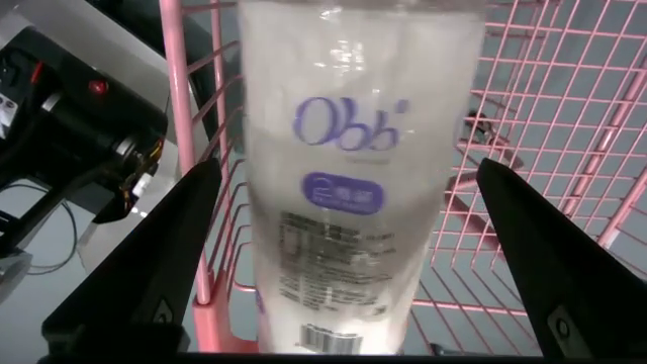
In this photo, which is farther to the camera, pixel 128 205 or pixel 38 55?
pixel 128 205

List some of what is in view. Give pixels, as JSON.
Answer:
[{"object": "clear-wrapped white pack", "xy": [344, 264]}, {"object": "pink wire cart", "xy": [185, 131]}]

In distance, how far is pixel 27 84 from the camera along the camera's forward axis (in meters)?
0.60

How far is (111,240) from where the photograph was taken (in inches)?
30.83

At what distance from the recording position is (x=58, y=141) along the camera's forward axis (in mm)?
663

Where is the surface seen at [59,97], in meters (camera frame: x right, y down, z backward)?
(-0.495, -0.165, -0.614)

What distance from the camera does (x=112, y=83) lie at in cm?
59.0

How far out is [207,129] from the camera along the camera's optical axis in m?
0.69

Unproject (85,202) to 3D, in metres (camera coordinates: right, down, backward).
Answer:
(-0.618, 0.048, -0.855)

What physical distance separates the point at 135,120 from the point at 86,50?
0.14 m

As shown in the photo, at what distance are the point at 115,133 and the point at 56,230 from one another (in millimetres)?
577

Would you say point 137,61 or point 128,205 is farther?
point 128,205

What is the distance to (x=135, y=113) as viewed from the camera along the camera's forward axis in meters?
0.62

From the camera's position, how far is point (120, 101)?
60.7 centimetres

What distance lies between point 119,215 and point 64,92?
0.30 metres

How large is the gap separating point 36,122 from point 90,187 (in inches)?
9.46

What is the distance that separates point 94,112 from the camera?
62.8 centimetres
